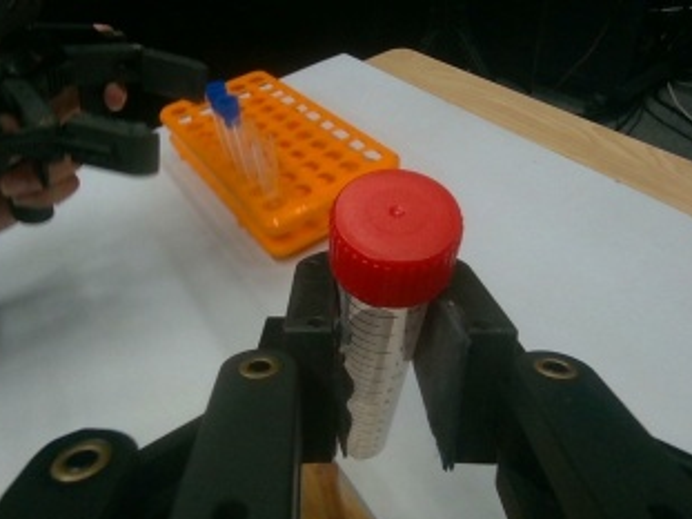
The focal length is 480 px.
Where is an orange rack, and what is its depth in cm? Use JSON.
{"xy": [325, 152], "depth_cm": 39.5}
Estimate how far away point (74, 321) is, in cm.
36.3
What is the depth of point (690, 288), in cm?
31.2
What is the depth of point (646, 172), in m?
0.43
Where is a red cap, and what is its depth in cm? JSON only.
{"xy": [394, 226], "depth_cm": 7.7}
